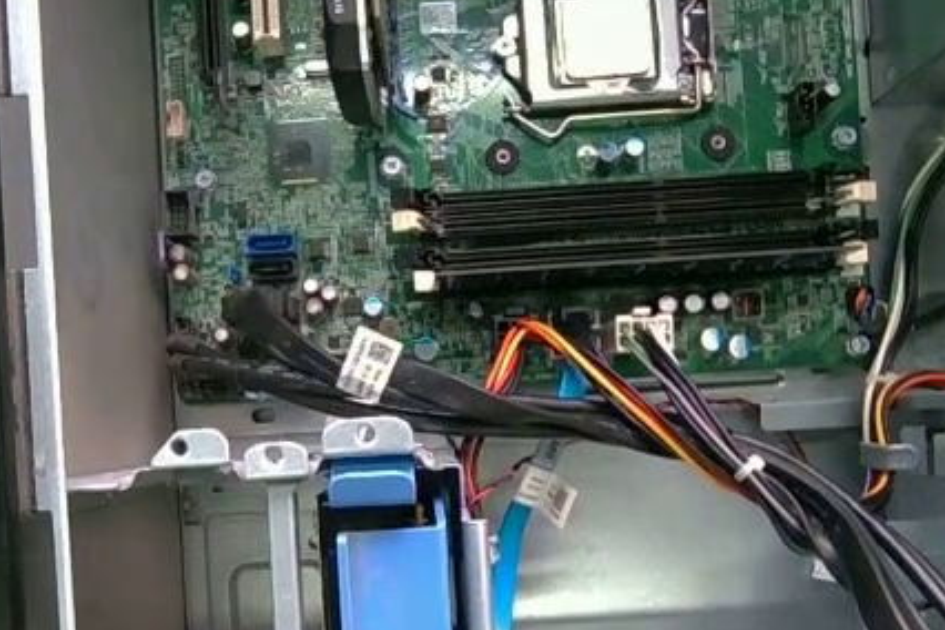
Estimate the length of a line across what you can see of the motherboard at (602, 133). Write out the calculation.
True size ≈ 24.4 cm
Opposite edges: (160, 133), (859, 133)
Size in pixels = 859 - 160 = 699 px
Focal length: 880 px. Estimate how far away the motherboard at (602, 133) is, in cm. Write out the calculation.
Distance = focal length × true size / size in pixels = 880 × 24.4 / 699 = 30.7 cm
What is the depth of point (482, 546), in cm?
17.9
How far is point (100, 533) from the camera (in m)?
0.240
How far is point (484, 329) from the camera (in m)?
0.307
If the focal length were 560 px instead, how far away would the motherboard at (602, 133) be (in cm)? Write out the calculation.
Distance = focal length × true size / size in pixels = 560 × 24.4 / 699 = 19.5 cm
